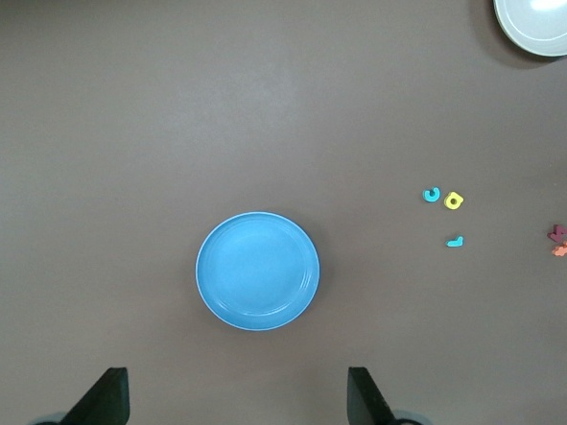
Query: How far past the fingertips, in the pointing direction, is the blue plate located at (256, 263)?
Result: ~44.7 centimeters
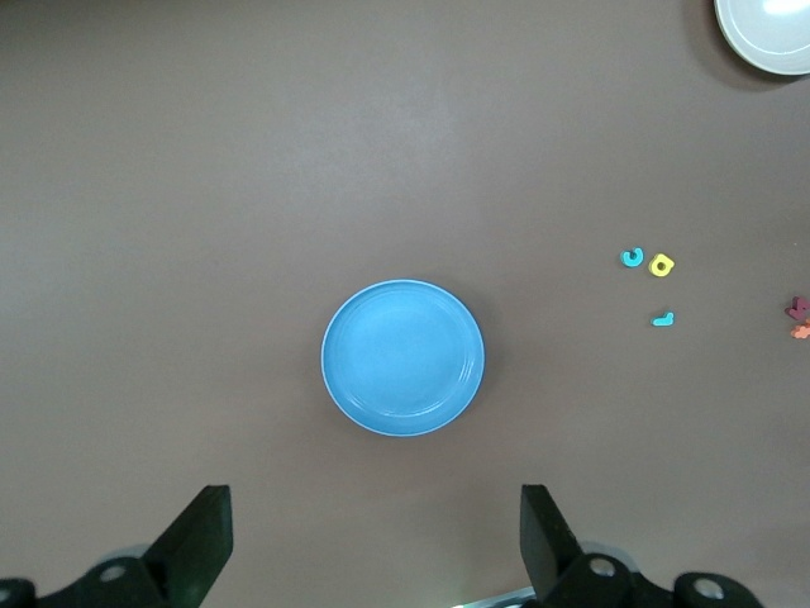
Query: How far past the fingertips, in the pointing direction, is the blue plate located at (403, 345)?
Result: ~44.8 centimeters
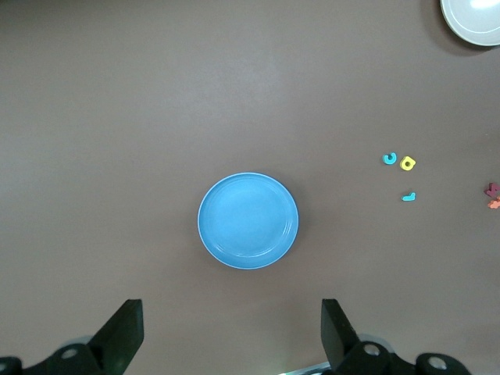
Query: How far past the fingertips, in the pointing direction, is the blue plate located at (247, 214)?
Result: ~44.7 centimeters
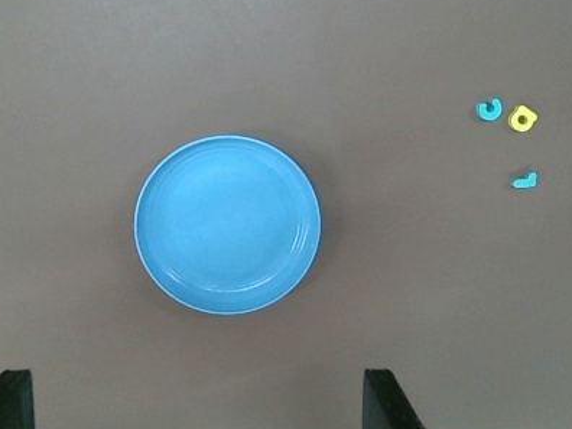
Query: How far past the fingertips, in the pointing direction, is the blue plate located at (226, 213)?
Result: ~44.7 centimeters
